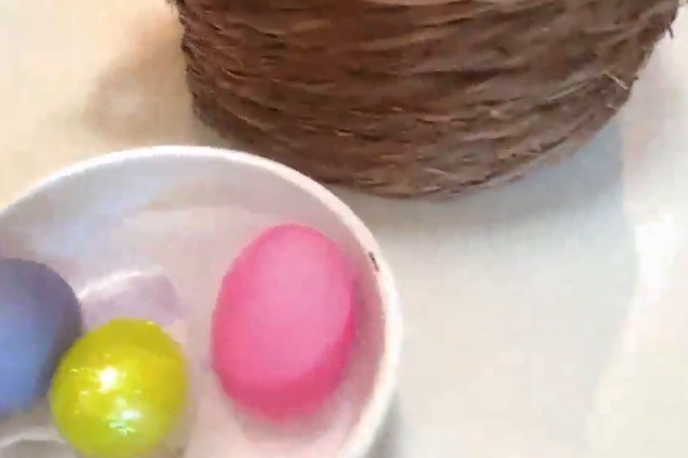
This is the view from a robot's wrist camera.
Need depth of the purple egg located at (1, 321) from the camera. Answer in cm.
Its depth is about 19.5 cm.
open gripper how much for the pink egg located at (286, 300)? Answer in cm.
Somewhere near 3.9 cm.
How far is it from the pink egg located at (286, 300) over to the purple egg located at (1, 321)? Answer in cm.
Around 7.5 cm.
If I'm looking through this camera, how far away is the pink egg located at (286, 300)? Answer in cm.
20.4 cm or so.
